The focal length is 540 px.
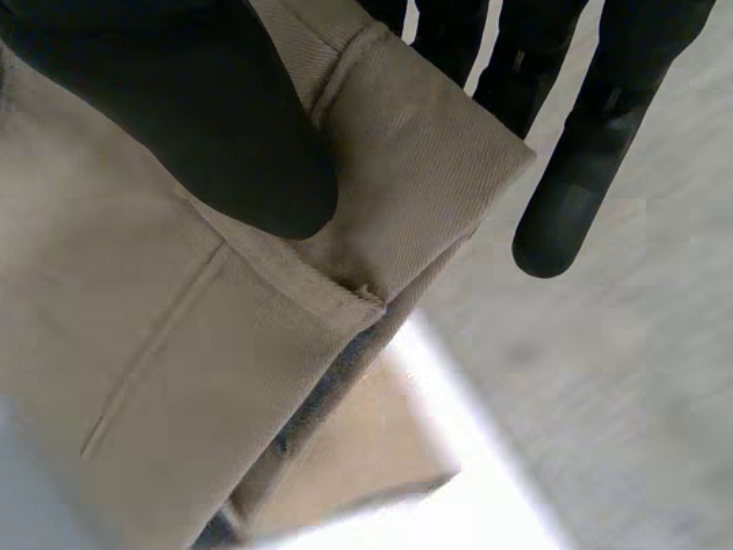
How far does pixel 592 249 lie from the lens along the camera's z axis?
19.99 inches

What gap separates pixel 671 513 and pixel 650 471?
3.8 cm

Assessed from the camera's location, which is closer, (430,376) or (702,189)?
(702,189)

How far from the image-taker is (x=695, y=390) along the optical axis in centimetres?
46.8

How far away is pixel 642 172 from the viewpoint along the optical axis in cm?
49.3

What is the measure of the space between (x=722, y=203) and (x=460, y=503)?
13.72 inches

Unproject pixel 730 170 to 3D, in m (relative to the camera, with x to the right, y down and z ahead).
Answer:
(0.326, -0.093, 0.465)

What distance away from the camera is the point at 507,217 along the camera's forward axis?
0.539m

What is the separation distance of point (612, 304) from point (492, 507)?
216mm

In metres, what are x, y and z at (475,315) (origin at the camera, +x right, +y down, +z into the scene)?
(0.112, 0.041, 0.549)

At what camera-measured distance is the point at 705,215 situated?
472 mm

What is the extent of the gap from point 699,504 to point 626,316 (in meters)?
0.172

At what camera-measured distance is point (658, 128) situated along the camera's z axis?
490mm

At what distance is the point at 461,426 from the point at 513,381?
71mm

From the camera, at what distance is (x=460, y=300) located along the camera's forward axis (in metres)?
0.556

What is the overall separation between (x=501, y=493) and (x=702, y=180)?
34.8cm

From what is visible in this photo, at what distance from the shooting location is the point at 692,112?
1.573 feet

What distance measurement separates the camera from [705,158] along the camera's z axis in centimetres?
47.4

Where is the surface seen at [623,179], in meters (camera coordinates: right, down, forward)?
(0.245, -0.091, 0.499)
